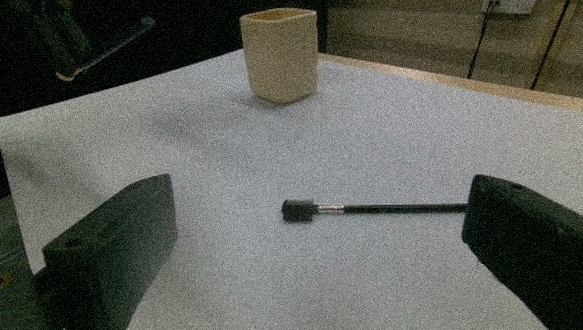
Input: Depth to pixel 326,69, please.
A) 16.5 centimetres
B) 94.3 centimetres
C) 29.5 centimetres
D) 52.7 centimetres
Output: D) 52.7 centimetres
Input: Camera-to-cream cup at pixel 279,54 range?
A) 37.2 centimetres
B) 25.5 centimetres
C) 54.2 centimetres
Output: A) 37.2 centimetres
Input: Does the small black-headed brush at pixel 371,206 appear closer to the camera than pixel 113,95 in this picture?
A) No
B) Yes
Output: B) Yes
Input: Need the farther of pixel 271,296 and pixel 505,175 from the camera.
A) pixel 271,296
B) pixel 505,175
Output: B) pixel 505,175
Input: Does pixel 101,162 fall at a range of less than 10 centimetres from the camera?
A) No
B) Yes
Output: A) No
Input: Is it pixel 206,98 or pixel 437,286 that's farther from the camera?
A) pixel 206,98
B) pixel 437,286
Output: A) pixel 206,98
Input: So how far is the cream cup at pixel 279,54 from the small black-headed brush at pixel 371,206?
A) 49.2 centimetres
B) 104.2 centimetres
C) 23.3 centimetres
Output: C) 23.3 centimetres
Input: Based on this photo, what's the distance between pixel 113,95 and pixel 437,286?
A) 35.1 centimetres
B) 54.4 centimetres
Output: B) 54.4 centimetres
